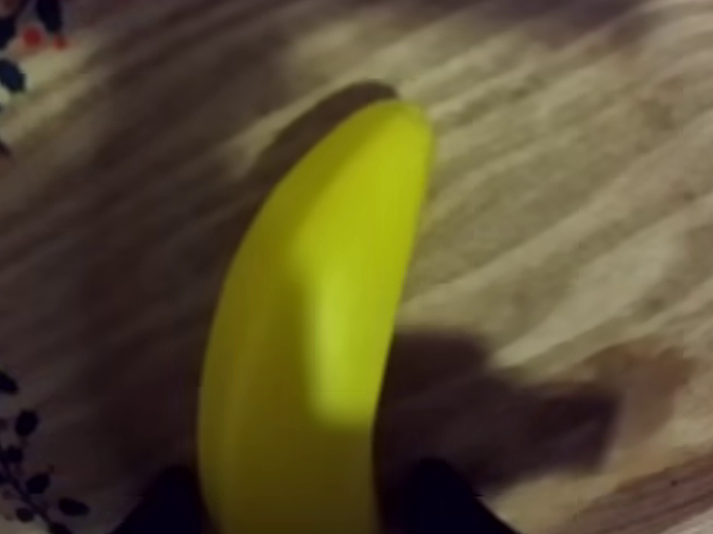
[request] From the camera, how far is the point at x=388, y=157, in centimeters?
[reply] The point at x=388, y=157 sits about 8.6 centimeters away.
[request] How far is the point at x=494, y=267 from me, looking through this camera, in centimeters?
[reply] It's 12.8 centimeters away.
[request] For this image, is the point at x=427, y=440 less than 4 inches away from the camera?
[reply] no
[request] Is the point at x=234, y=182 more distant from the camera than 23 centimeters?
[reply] no
